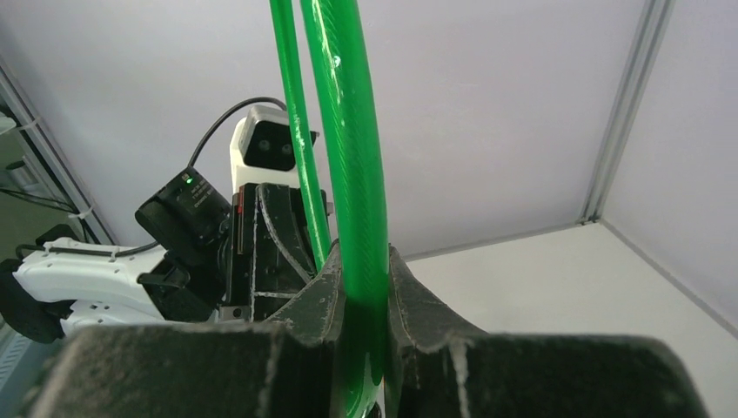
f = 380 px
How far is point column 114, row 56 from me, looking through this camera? 52.9cm, roughly.
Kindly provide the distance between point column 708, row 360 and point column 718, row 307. Looks like 12.4cm.
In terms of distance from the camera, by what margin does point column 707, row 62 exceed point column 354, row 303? By about 49.7cm.
